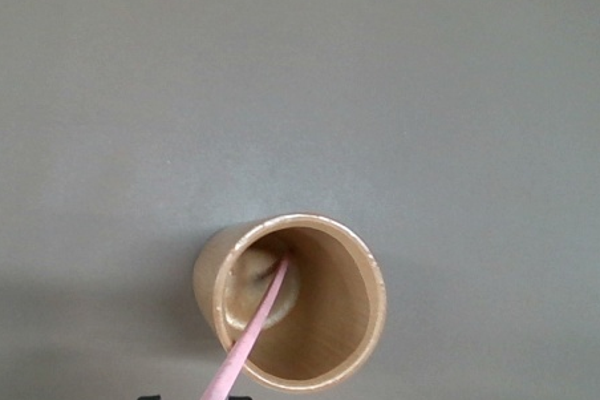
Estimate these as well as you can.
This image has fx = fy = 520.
Does a 63 mm opening suffice to grasp the orange-brown cup located at (321, 332) across its width? Yes or no? -> no
Estimate the distance between the camera and the orange-brown cup located at (321, 332). Tell me briefly. -> The depth is 280 mm.
